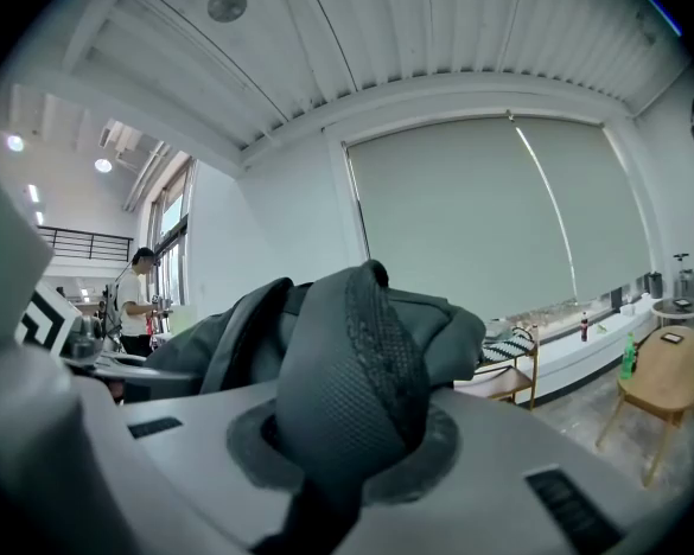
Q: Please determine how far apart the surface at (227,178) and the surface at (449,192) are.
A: Roughly 8.0 feet
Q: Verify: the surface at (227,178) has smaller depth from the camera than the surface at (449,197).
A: Nope
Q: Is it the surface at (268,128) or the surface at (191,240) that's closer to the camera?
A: The surface at (268,128)
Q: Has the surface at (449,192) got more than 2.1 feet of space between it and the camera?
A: Yep
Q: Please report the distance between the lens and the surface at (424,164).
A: Roughly 4.3 feet
